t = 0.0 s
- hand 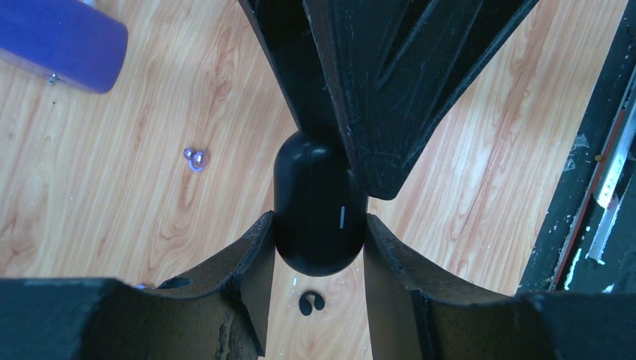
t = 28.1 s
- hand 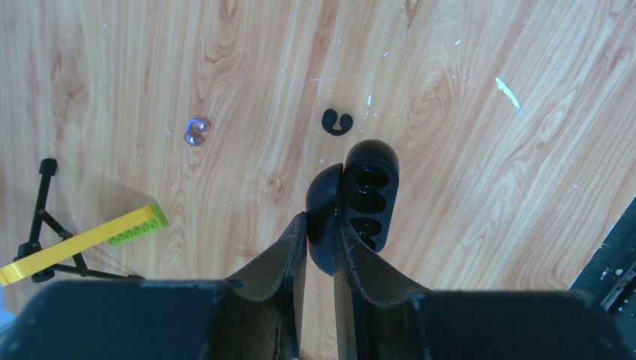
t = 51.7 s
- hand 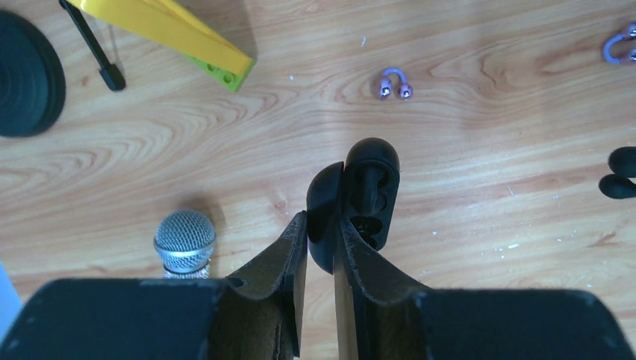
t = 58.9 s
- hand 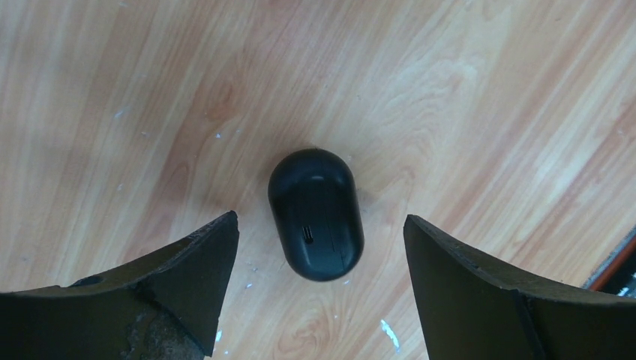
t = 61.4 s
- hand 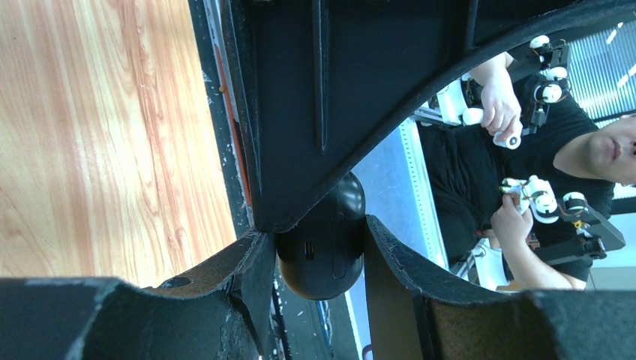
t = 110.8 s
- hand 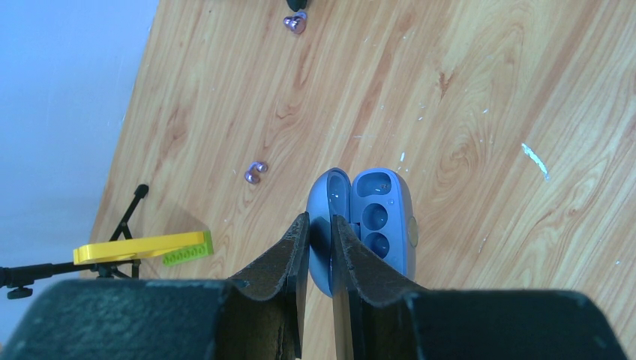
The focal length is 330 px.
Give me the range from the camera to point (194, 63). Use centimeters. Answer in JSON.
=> {"estimate_cm": 47.4}
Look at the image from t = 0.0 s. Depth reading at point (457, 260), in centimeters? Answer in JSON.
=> {"estimate_cm": 32.6}
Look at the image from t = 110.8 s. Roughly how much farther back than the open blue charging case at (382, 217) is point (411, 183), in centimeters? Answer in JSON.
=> {"estimate_cm": 14.1}
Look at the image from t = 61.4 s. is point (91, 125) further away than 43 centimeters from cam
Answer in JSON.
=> {"estimate": false}
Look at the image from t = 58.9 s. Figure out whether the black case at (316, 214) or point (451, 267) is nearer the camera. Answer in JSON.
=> {"estimate": "point (451, 267)"}
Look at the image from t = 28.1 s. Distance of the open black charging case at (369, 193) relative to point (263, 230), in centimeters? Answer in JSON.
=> {"estimate_cm": 22.6}
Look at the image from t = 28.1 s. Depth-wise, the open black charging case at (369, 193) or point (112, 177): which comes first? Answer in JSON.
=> {"estimate": "open black charging case at (369, 193)"}
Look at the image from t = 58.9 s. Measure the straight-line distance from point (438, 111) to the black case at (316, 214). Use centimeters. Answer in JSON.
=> {"estimate_cm": 7.9}
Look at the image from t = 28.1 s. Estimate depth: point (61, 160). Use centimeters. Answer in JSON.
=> {"estimate_cm": 41.1}
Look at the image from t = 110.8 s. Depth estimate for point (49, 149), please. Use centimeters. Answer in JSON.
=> {"estimate_cm": 50.0}
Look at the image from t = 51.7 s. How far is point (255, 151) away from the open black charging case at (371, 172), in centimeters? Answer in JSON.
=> {"estimate_cm": 17.1}
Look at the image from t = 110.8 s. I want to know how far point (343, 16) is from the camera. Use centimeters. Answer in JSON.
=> {"estimate_cm": 34.8}
